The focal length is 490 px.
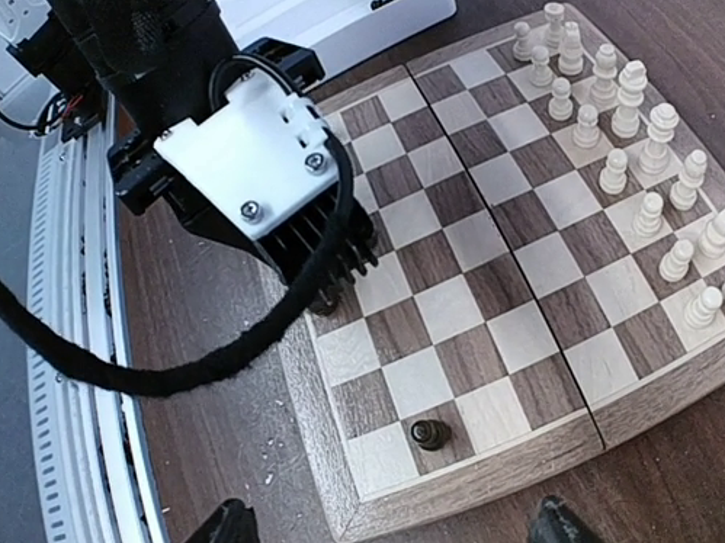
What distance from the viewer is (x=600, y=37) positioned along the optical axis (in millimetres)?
300

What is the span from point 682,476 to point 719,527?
0.038m

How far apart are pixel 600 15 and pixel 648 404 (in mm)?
313

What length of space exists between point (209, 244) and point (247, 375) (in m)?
0.111

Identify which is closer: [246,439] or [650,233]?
[650,233]

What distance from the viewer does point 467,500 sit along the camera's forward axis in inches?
8.46

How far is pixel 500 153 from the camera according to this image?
285 mm

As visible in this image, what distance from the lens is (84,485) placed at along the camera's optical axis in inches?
12.22

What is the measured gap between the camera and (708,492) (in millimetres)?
194

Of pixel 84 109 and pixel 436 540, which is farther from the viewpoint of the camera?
pixel 84 109

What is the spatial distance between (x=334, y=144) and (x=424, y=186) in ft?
0.478

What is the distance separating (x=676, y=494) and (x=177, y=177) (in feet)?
0.922

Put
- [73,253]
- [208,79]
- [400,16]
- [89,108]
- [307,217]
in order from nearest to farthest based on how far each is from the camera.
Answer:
[307,217], [208,79], [400,16], [73,253], [89,108]

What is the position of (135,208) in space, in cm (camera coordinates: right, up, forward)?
(-9.2, 2.5, 18.5)

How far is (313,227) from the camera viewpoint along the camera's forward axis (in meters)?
0.151

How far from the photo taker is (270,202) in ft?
0.491

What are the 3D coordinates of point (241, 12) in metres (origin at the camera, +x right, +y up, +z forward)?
(-0.131, 0.275, 0.467)

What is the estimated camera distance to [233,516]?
0.086 metres

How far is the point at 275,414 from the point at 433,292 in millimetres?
123

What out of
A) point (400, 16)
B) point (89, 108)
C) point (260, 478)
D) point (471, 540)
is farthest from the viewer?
point (89, 108)

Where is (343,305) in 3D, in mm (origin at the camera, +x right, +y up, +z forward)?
(-11, -19, 279)

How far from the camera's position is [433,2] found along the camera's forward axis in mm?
365

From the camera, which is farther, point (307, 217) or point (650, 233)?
point (650, 233)
